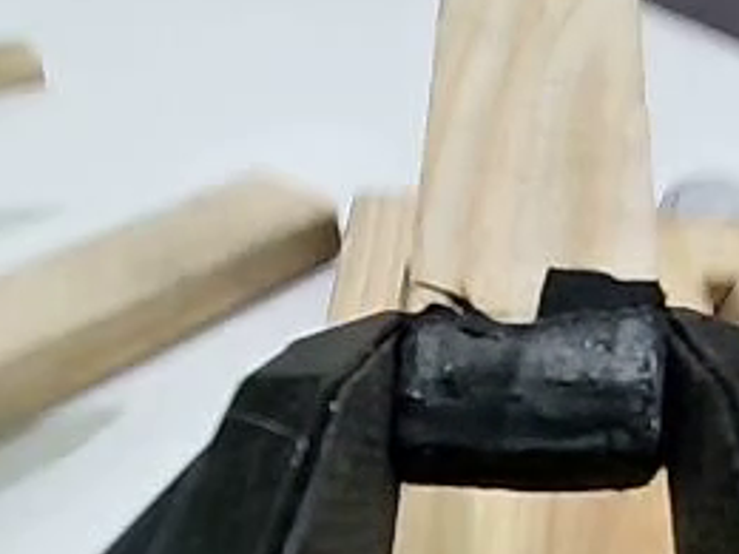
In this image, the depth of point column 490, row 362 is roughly 3.7in.
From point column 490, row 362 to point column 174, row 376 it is 6.4in.
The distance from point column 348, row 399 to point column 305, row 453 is 0.3in.
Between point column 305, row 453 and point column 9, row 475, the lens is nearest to point column 305, row 453.
